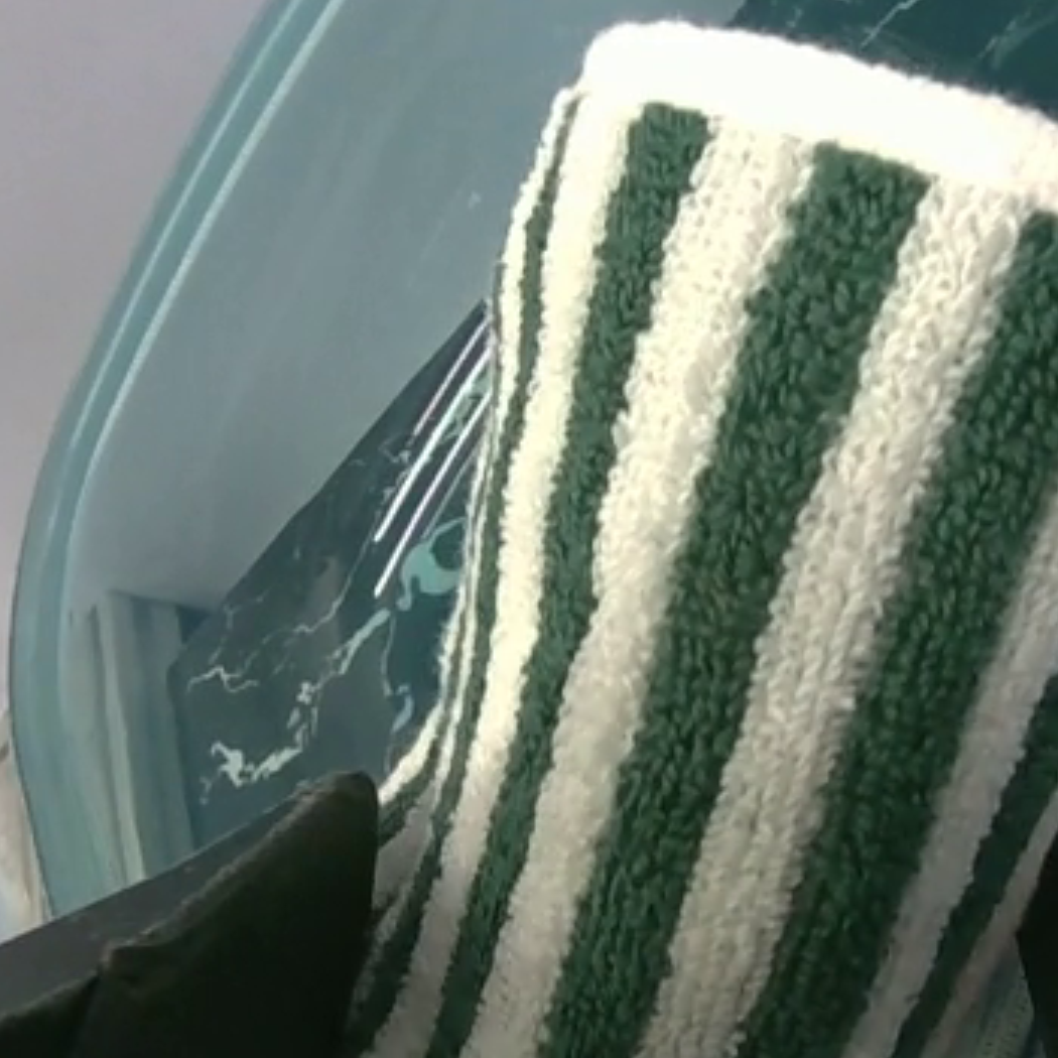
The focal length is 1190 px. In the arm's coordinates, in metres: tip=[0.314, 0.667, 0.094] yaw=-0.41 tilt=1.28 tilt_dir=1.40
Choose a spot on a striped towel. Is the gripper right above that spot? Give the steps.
Striped towel: at (926, 418)
Spot straight below the gripper: (958, 866)
Gap right in the picture: about 0.053 m (measured in the arm's xy plane; from this camera angle, the point appears left of the landing spot)
Gap up in the picture: about 0.021 m
Picture right, in the arm's axes = (cos(yaw), sin(yaw)) = (cos(-0.41), sin(-0.41)) = (0.917, -0.399)
Picture up, in the arm's axes = (-sin(yaw), cos(yaw)) = (0.399, 0.917)
Move = gap right * picture right + gap up * picture up = 0.053 * (0.917, -0.399) + 0.021 * (0.399, 0.917) = (0.057, -0.002) m
Target = tip + move = (0.314, 0.667) + (0.057, -0.002) = (0.371, 0.665) m
Length of the move = sqrt(0.057^2 + (-0.002)^2) = 0.057 m
Lined up (within 0.02 m)? 0.057 >= 0.02, so no
